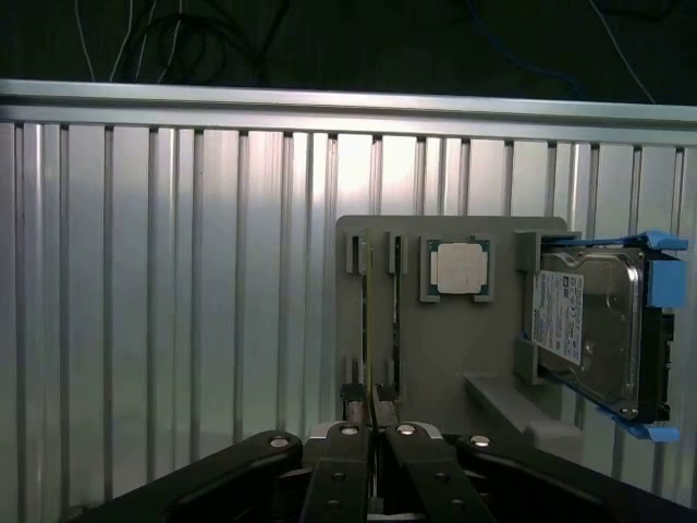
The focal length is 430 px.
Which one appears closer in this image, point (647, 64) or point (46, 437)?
point (46, 437)

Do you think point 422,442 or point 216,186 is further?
point 216,186

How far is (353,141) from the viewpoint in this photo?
0.386m

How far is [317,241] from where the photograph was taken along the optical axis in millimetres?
388

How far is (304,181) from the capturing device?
0.386 metres

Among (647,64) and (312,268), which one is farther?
(647,64)

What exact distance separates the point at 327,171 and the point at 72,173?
0.229 metres

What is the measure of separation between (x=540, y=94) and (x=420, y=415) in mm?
1173

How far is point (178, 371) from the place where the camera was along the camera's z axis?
39.0cm

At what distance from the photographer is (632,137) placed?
0.389m

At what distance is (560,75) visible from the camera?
1.238 metres

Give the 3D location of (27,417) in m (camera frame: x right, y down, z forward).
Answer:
(-0.294, 0.139, 0.390)

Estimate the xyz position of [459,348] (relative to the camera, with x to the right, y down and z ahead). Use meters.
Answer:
(0.100, 0.073, 0.385)

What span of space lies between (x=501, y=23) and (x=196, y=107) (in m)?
1.166

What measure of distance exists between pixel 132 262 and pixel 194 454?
0.610ft

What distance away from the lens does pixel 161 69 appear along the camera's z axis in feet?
3.951

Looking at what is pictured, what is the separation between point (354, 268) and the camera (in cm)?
36.3

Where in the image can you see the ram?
(371, 377)
